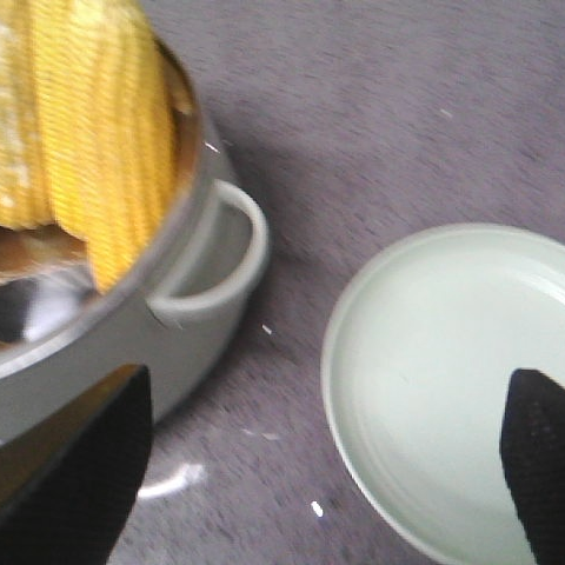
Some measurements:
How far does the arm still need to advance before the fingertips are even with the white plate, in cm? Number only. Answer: 23.0
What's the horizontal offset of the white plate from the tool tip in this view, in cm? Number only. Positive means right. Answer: +8.0
